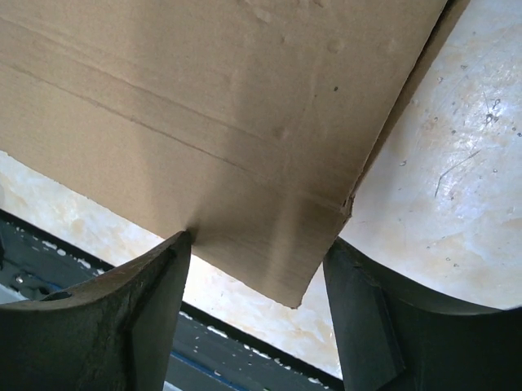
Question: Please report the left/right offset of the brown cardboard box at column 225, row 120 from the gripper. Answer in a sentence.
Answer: The lateral move that lines the hand up with the brown cardboard box at column 225, row 120 is 0.3 inches to the left.

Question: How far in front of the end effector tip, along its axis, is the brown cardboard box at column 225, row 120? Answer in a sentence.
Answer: Along where the gripper points, the separation between its tips and the brown cardboard box at column 225, row 120 is 0.5 inches.

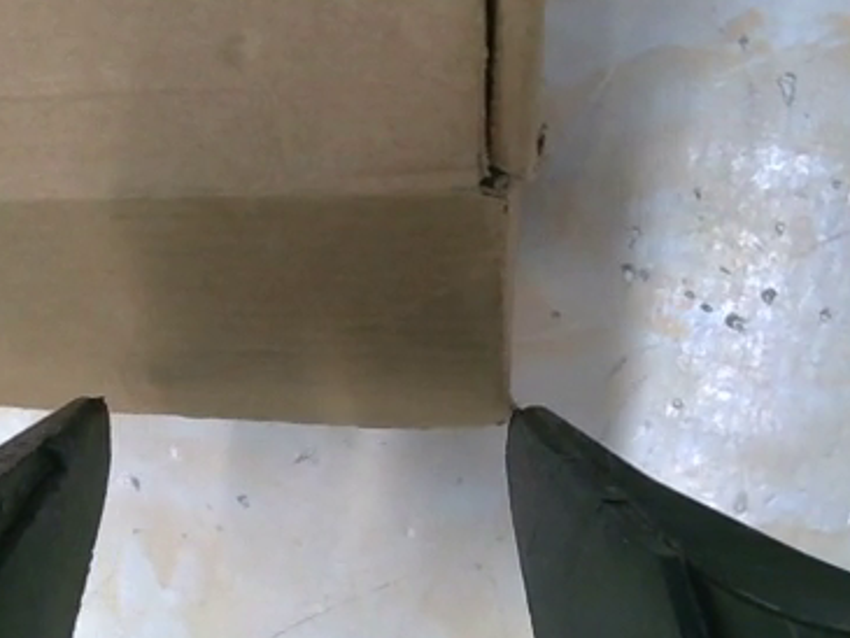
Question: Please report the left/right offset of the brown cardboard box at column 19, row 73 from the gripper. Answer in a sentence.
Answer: The lateral move that lines the hand up with the brown cardboard box at column 19, row 73 is 1.5 inches to the left.

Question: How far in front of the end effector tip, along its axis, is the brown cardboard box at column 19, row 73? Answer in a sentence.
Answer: Along where the gripper points, the separation between its tips and the brown cardboard box at column 19, row 73 is 1.1 inches.

